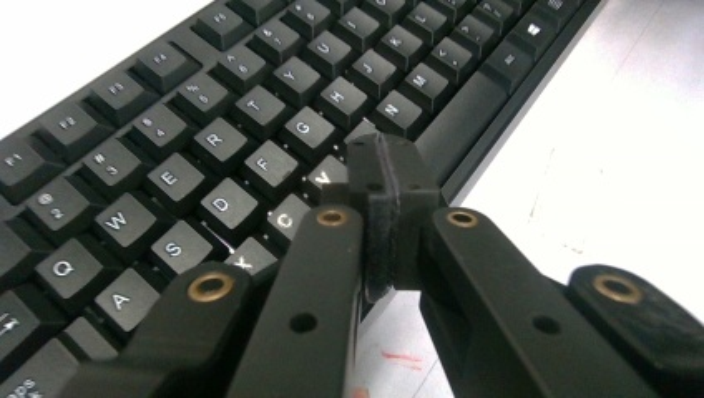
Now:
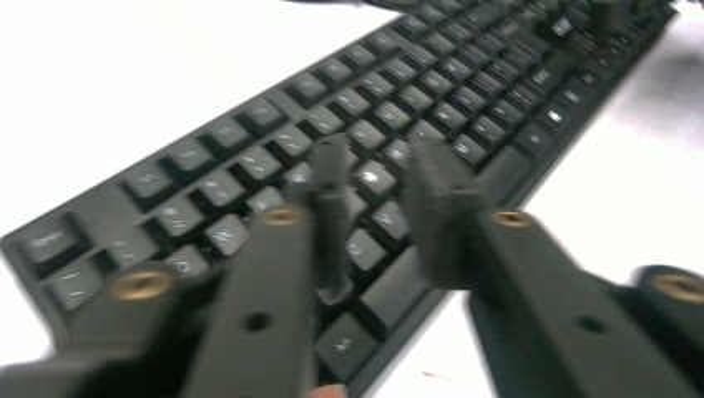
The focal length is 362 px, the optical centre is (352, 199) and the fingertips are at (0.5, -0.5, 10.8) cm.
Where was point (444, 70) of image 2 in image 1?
out of view
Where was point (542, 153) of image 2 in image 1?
[519, 78]
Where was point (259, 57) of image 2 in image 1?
out of view
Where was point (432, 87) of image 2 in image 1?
[378, 6]
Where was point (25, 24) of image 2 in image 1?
out of view
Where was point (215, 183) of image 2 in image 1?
[104, 156]
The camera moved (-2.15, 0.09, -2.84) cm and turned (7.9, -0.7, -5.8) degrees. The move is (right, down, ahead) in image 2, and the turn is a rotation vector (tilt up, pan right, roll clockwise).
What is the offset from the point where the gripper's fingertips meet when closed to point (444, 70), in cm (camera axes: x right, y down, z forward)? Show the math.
Same point in image 1: out of view, so can't triangulate
Estimated depth ≈ 20.0 cm
Right of the camera = (x − centre x) × depth ÷ focal length = (444 − 352) × 20.0 ÷ 362 = 5.1 cm
Down from the camera = (y − centre y) × depth ÷ focal length = (70 − 199) × 20.0 ÷ 362 = -7.1 cm
Offset = (right, down, depth) − fingertips = (5.1, -7.1, 20.0) − (0.5, -0.5, 10.8) = (4.6, -6.6, 9.2) cm
Between the fingers? no
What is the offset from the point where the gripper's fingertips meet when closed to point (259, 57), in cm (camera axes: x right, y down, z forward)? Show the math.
Same point in image 1: out of view, so can't triangulate
Estimated depth ≈ 21.9 cm
Right of the camera = (x − centre x) × depth ÷ focal length = (259 − 352) × 21.9 ÷ 362 = -5.6 cm
Down from the camera = (y − centre y) × depth ÷ focal length = (57 − 199) × 21.9 ÷ 362 = -8.6 cm
Offset = (right, down, depth) − fingertips = (-5.6, -8.6, 21.9) − (0.5, -0.5, 10.8) = (-6.1, -8.1, 11.1) cm
Between the fingers? no
